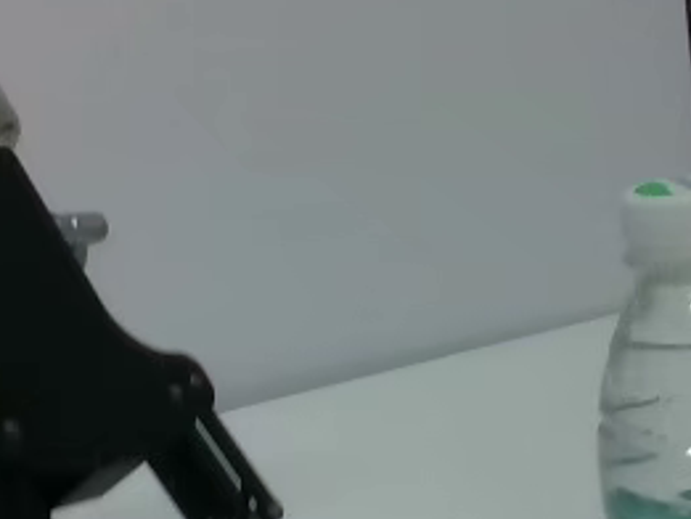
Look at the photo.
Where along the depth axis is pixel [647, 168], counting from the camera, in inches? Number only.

37.3

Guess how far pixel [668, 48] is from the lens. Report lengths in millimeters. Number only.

935

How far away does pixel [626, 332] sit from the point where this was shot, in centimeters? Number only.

44.7

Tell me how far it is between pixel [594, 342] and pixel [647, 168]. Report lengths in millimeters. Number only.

114

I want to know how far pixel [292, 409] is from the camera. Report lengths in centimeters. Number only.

87.8

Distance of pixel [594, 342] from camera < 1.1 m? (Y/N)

Y

